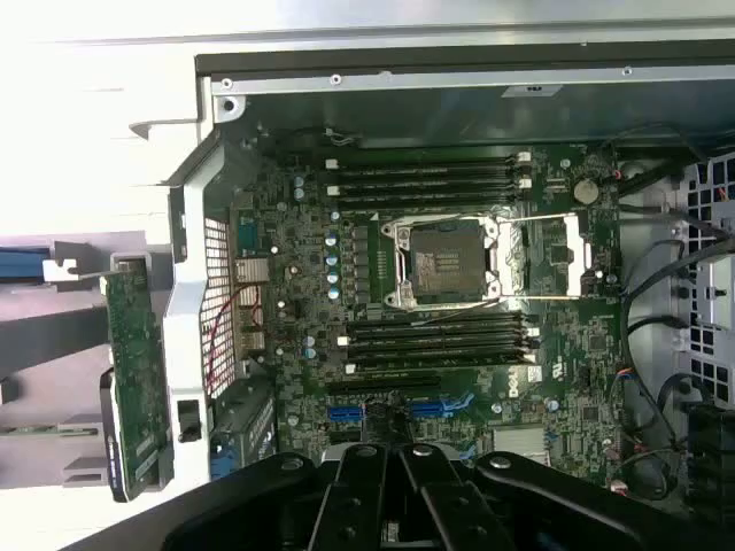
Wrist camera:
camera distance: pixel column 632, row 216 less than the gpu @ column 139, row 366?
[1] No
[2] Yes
1
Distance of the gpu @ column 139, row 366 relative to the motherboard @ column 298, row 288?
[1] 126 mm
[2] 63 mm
1
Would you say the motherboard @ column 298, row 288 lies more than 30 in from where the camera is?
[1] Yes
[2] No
2
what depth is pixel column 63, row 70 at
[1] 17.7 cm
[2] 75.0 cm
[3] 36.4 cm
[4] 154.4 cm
3
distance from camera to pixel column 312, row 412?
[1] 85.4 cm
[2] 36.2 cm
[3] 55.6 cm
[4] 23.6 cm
2
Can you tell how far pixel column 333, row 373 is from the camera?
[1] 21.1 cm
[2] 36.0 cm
2
